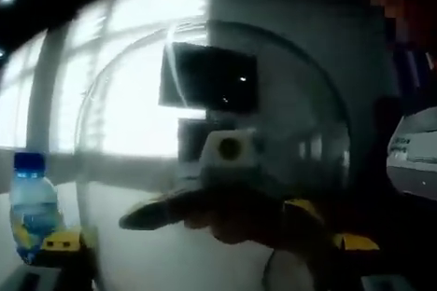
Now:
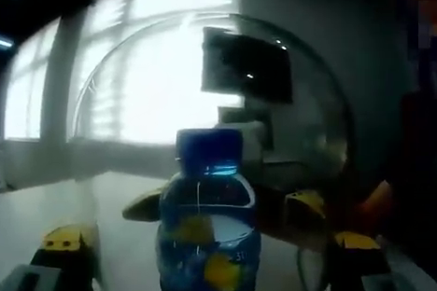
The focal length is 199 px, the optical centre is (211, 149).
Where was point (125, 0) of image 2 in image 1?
[105, 14]
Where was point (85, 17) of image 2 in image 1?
[68, 30]
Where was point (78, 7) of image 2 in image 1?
[63, 21]
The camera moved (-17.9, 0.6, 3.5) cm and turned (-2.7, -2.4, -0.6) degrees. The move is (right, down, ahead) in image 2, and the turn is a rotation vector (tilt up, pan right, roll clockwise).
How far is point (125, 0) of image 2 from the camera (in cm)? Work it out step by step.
Same point in image 1: (105, 14)
Lens distortion: too large to triangulate
Depth by eye ≈ 151.2 cm
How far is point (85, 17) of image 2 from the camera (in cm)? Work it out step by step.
Same point in image 1: (68, 30)
Lens distortion: too large to triangulate
Depth by eye ≈ 166.0 cm
